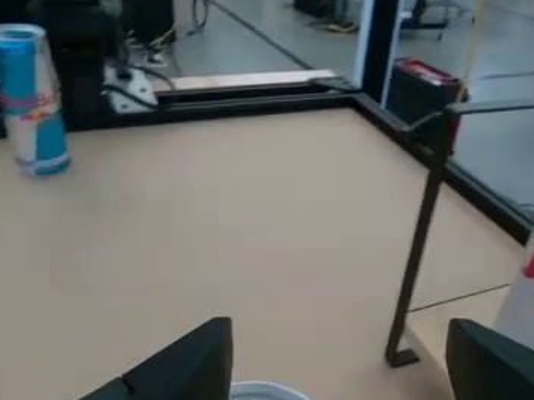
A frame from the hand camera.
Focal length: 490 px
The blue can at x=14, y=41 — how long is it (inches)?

5.5 inches

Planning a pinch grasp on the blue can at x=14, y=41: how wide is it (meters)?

0.051 meters

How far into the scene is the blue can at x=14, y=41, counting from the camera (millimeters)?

429 millimeters

